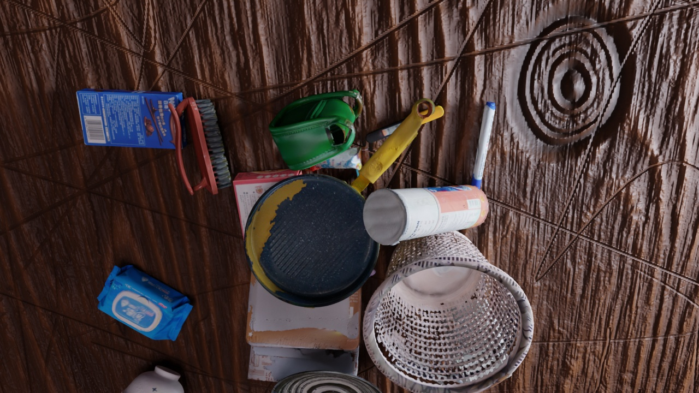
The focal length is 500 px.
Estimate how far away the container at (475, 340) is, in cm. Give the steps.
Endpoints: (473, 294), (473, 383)
True size ≈ 14.8 cm
Size in pixels = 383 − 294 = 89 px
Depth = focal length × true size / size in pixels = 500 × 14.8 / 89 = 83.1 cm
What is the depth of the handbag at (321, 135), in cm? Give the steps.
Endpoints: (273, 141), (362, 98)
True size ≈ 13.8 cm
Size in pixels = √((362 − 273)² + (141 − 98)²) = 99 px
Depth = focal length × true size / size in pixels = 500 × 13.8 / 99 = 69.7 cm
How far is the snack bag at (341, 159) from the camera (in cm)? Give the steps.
Endpoints: (303, 169), (361, 167)
True size ≈ 8.9 cm
Size in pixels = √((361 − 303)² + (169 − 167)²) = 58 px
Depth = focal length × true size / size in pixels = 500 × 8.9 / 58 = 76.7 cm
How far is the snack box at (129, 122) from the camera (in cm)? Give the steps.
Endpoints: (76, 95), (183, 99)
True size ≈ 16.5 cm
Size in pixels = √((183 − 76)² + (99 − 95)²) = 107 px
Depth = focal length × true size / size in pixels = 500 × 16.5 / 107 = 77.1 cm
